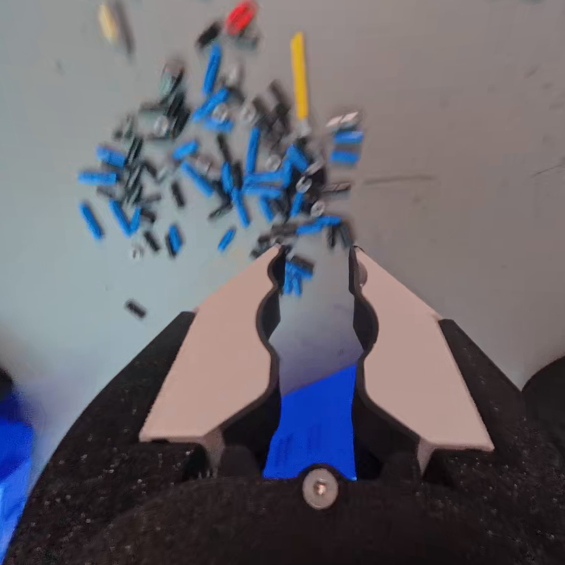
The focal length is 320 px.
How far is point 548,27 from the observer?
0.486 feet

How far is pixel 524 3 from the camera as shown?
147 mm

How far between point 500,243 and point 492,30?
0.118 meters

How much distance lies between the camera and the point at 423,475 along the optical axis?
6.2cm

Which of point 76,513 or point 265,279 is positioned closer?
point 76,513

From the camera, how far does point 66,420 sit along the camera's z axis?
0.314 m

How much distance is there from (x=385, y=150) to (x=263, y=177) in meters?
0.075

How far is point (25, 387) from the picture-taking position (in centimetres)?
30.3

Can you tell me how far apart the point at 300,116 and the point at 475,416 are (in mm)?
173

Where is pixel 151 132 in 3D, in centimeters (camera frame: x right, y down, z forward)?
(-7.5, -8.9, 19.9)

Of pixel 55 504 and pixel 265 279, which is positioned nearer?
pixel 55 504

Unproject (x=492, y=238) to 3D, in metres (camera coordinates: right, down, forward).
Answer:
(0.138, -0.029, 0.192)

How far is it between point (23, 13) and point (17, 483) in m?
0.346

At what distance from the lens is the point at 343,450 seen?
17.0 centimetres

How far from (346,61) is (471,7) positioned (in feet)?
0.217

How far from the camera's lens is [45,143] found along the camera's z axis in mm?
214

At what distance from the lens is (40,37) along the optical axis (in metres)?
0.191

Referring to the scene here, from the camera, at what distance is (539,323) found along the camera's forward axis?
0.686ft

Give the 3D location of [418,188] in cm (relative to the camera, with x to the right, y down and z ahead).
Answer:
(8.6, -5.9, 18.9)

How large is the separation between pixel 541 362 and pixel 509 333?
1.55 inches
